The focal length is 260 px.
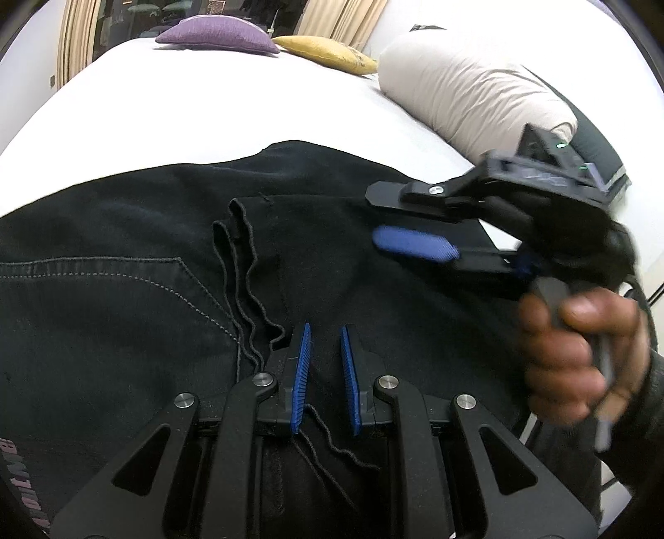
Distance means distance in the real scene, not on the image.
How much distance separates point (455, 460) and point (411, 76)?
95.3 cm

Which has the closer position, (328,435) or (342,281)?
(328,435)

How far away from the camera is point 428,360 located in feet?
0.48

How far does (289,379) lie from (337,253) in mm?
93

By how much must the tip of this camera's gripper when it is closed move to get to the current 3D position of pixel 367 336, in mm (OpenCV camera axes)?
(22, 3, 10)

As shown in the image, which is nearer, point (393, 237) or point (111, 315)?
point (111, 315)

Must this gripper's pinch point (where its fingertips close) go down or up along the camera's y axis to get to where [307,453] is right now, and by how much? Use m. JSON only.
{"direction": "down", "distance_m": 0.058}

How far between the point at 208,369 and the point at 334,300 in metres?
0.08

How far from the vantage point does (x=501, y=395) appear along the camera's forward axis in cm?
14.4

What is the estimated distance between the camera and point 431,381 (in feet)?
0.45

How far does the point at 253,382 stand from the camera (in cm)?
7.9

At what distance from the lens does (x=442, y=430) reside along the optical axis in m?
0.07

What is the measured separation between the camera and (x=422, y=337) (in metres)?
0.15

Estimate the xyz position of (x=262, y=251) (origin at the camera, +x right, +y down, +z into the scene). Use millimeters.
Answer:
(-36, -10, 136)

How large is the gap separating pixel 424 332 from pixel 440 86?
80.1 cm

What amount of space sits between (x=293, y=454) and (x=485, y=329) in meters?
0.16

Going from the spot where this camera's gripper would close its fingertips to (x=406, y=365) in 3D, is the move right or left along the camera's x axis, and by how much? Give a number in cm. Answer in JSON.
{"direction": "right", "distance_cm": 4.6}

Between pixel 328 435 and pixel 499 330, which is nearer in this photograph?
pixel 328 435

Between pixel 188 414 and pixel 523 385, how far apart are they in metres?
0.23

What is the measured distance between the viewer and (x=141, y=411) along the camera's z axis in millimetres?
82

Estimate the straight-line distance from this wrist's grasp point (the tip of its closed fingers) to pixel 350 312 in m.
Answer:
0.02

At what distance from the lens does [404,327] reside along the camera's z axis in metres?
0.15

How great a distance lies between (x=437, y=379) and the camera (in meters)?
0.14

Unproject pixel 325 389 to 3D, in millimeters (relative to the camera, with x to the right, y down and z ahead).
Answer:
(-1, 59, 117)

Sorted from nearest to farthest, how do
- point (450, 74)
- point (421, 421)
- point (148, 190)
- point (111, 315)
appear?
point (421, 421) → point (111, 315) → point (148, 190) → point (450, 74)

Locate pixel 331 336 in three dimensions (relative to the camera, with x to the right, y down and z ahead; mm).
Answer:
(1, 35, 133)

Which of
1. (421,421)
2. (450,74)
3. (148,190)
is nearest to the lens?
(421,421)
